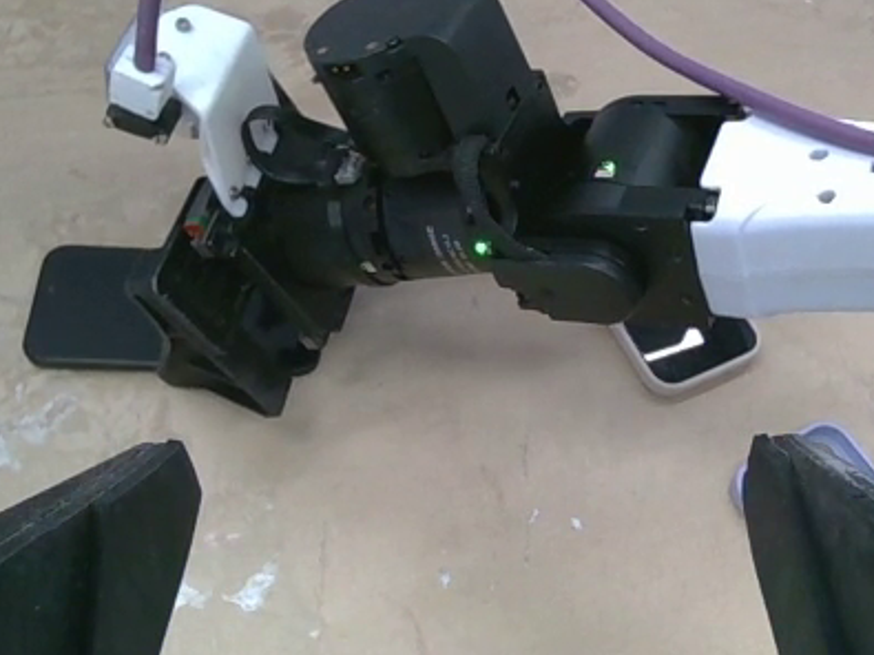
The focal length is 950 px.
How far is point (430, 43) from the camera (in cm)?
31.2
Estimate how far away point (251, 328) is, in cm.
41.6
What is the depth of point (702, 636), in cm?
45.2
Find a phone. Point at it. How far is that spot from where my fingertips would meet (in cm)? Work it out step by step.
Where the fingertips would meet: pixel (473, 458), depth: about 14.8 cm
Phone: pixel (687, 359), depth: about 52.3 cm
Forward = object depth - fingertip depth = 52.3 - 14.8 = 37.5 cm
Right of the fingertips: about 9.8 cm
Down from the fingertips: about 0.9 cm
Straight-line distance = sqrt(forward^2 + right^2 + down^2) = sqrt(37.5^2 + 9.8^2 + 0.9^2) = 38.8 cm
